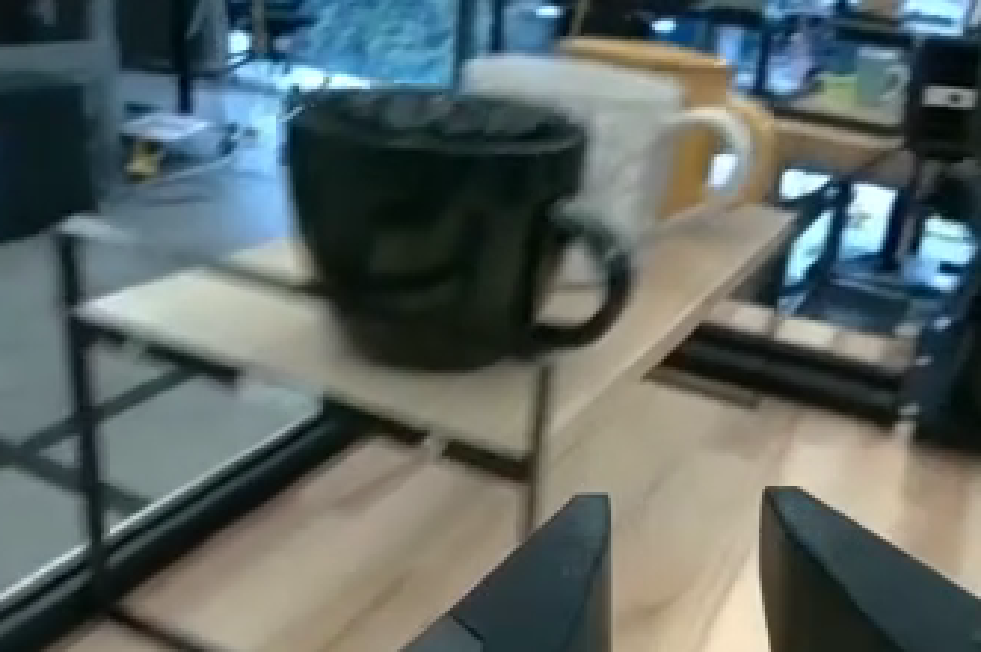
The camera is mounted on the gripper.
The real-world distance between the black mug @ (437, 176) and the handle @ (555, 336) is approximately 0.075 m.
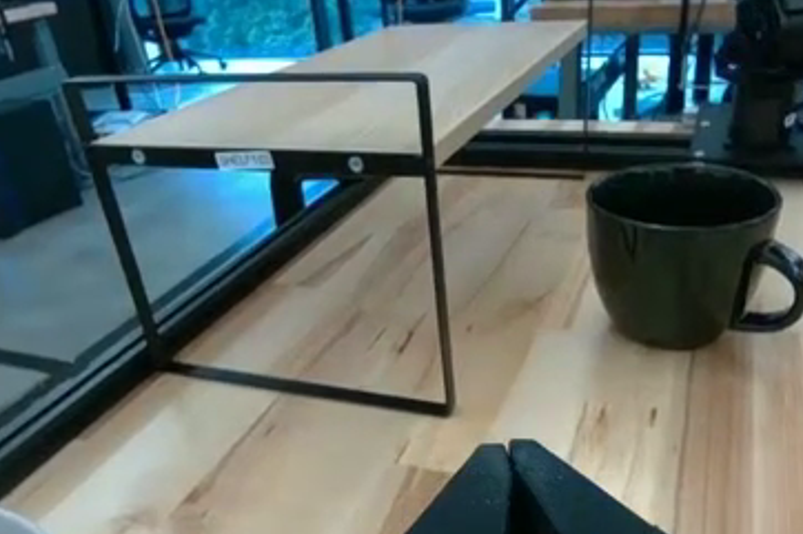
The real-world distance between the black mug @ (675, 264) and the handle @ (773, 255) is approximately 0.056 m.
